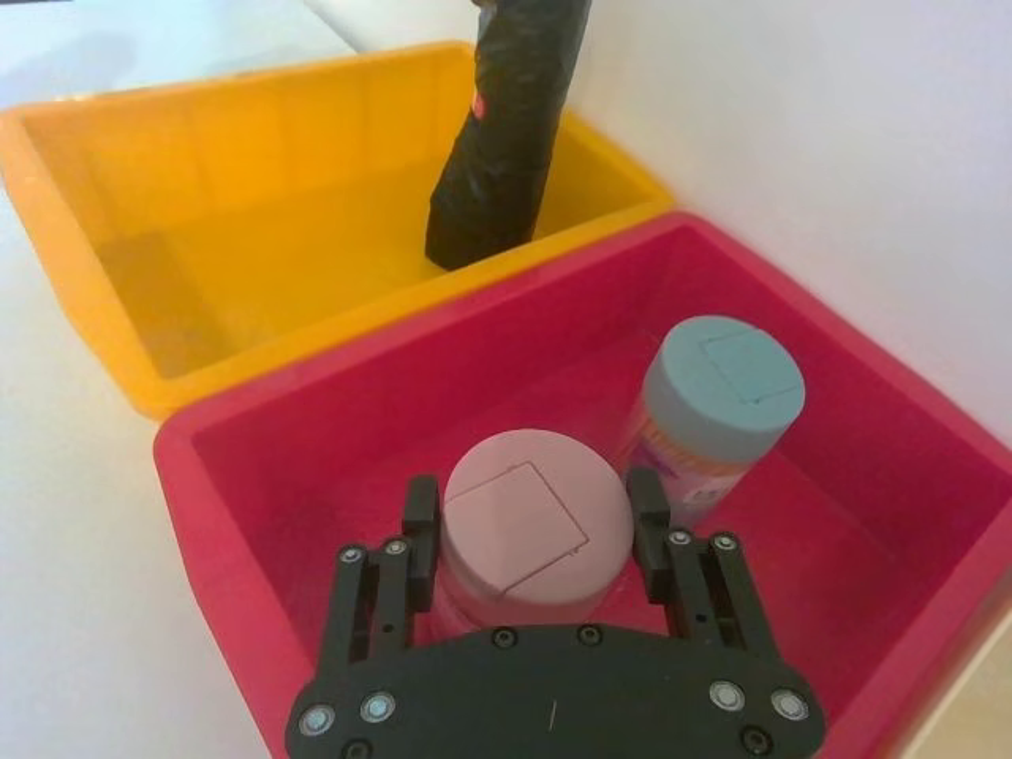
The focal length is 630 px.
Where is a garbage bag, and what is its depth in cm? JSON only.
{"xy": [490, 190], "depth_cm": 28.6}
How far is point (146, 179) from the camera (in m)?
0.299
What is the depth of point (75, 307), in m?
0.202
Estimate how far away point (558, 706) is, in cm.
9.9
